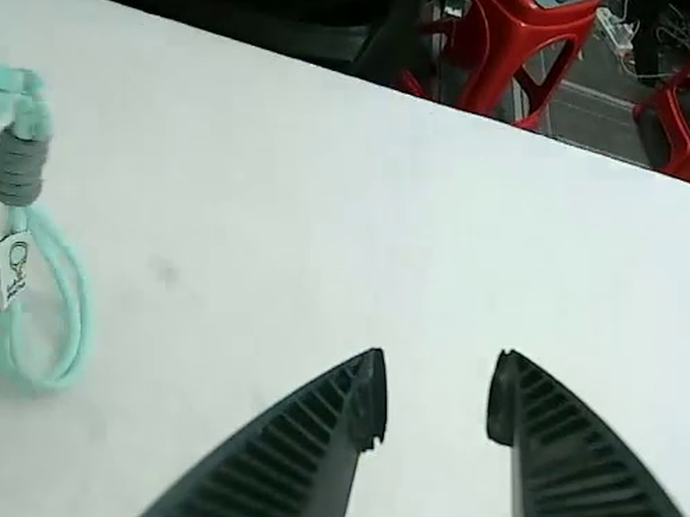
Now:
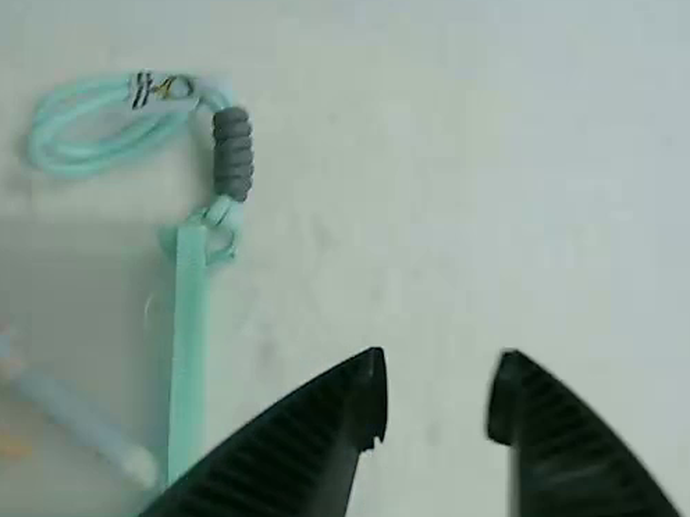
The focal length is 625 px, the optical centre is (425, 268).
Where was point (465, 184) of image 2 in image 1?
[403, 344]
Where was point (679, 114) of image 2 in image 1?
[589, 280]
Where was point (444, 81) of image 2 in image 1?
[385, 254]
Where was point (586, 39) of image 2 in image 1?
[507, 217]
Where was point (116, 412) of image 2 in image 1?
out of view
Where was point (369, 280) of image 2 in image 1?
hidden
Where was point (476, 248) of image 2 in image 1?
[413, 403]
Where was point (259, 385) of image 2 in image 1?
out of view
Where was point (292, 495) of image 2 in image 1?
on the gripper
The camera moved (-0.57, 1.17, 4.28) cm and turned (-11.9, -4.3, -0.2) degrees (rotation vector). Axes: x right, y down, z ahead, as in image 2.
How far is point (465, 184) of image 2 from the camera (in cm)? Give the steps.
Same point in image 1: (403, 344)
Lens distortion: small
With the camera's turn undone = (403, 344) rotated by (11.9, 4.3, 0.2) degrees = (450, 214)
Parallax in y = 214 - 184 = 30 px
Pixels from centre = 214 - 268 = -54 px
Depth = (focal length × move down - pixels from centre × move ahead) / parallax = (625 × 1.17 - (-54) × 4.28) / 30 = (731.25 - (-231.12)) / 30 = 962.37 / 30 = 32.1 cm
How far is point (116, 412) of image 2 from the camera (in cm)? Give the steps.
Same point in image 1: out of view, so can't triangulate
Depth ≈ 24.2 cm
